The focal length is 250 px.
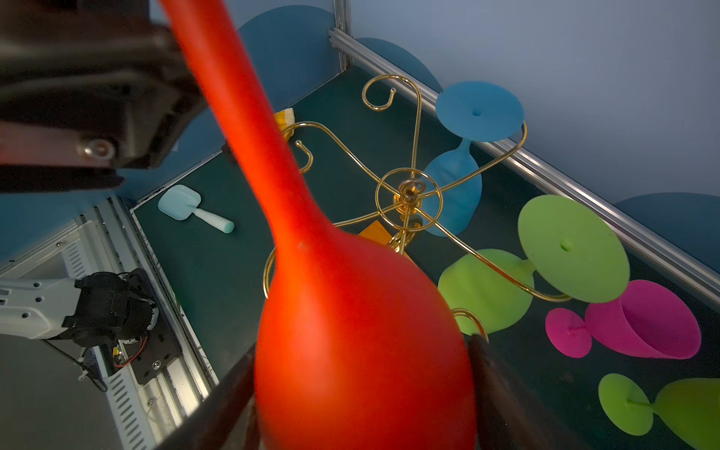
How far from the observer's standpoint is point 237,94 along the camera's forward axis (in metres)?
0.05

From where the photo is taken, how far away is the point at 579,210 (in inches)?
7.73

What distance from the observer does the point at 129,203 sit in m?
0.63

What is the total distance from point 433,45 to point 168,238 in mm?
729

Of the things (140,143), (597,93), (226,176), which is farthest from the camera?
(226,176)

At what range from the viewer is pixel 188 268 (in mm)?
527

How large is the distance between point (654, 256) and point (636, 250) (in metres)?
0.02

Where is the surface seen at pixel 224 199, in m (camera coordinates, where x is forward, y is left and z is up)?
(0.601, 0.329, 0.017)

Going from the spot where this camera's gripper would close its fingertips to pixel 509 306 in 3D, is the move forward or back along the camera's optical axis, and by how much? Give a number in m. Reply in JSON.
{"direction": "forward", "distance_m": 0.164}

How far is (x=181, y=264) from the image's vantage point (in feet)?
1.75

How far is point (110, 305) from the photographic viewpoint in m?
0.37

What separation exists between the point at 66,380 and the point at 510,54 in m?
0.97

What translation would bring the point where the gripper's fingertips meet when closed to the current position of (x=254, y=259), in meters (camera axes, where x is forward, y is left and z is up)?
(0.435, 0.226, -0.053)

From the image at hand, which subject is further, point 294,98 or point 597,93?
point 294,98

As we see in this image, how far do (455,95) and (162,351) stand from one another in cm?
60.0

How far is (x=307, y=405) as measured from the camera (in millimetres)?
60

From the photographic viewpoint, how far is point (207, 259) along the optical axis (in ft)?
1.75

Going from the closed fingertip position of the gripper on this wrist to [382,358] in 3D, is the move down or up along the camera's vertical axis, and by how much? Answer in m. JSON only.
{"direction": "up", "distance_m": 0.016}

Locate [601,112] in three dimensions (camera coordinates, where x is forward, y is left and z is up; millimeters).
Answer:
(428, -406, 149)

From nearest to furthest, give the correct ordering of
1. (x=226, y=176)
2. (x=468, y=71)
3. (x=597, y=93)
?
(x=597, y=93)
(x=468, y=71)
(x=226, y=176)

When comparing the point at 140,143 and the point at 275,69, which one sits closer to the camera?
the point at 140,143

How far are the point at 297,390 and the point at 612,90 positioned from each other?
1.894ft

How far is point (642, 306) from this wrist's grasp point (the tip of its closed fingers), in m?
0.47

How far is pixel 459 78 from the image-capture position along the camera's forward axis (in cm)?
59.2

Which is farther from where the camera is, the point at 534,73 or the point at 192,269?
the point at 192,269

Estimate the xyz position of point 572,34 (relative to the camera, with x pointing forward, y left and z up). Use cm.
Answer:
(39.8, -33.2, 25.5)

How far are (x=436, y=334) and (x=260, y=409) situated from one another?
0.05 m
